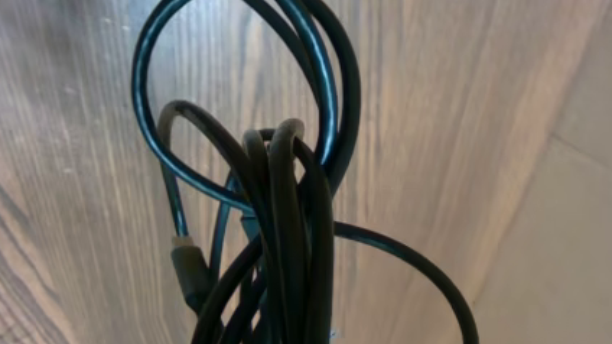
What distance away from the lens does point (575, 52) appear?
1.596 ft

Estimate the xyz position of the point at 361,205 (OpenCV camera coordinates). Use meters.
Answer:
(0.054, 0.034, 0.458)

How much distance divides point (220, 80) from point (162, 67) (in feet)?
0.127

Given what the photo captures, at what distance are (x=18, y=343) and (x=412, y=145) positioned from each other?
36.8 cm

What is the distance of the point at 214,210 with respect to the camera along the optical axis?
0.374 meters

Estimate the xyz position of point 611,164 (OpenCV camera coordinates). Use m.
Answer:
(0.330, -0.009, 0.499)

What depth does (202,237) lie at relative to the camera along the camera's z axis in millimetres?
382

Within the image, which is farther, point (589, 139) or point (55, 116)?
point (589, 139)

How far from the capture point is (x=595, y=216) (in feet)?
1.728

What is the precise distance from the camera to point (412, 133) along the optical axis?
43.4cm

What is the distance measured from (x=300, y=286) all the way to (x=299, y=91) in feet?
0.915

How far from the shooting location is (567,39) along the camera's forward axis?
471mm

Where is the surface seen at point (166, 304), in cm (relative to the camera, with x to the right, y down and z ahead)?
(-12.1, 11.5, 40.4)

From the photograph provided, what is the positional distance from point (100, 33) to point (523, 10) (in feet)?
1.135

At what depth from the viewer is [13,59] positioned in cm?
25.5

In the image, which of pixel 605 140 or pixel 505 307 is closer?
pixel 605 140

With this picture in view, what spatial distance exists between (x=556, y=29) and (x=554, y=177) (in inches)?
7.44

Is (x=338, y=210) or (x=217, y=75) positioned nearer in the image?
(x=217, y=75)

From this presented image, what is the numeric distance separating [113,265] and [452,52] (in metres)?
0.325

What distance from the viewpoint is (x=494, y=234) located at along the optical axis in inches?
24.59

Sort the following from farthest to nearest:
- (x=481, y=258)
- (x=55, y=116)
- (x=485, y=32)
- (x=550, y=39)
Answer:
(x=481, y=258)
(x=550, y=39)
(x=485, y=32)
(x=55, y=116)

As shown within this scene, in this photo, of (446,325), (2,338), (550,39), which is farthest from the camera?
(446,325)

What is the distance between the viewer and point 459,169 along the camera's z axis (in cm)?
50.3
